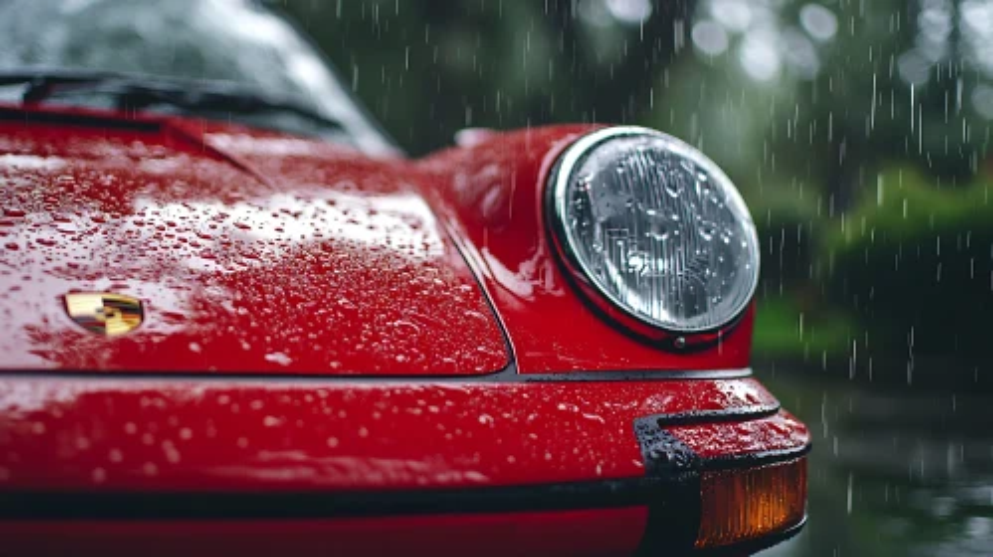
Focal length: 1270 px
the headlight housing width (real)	20.4 cm
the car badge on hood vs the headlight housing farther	the headlight housing
